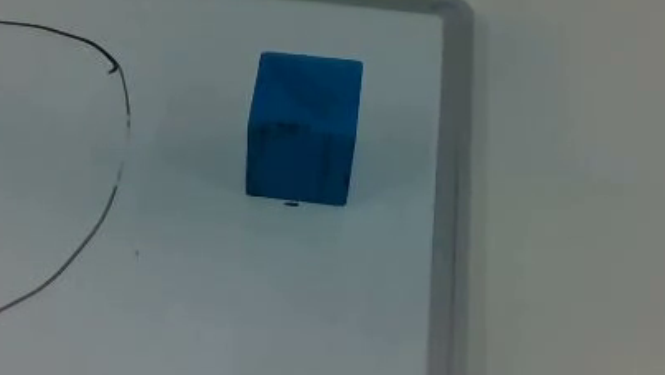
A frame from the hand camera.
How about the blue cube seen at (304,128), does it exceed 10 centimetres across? No
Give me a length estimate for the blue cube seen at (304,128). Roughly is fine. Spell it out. Seven centimetres
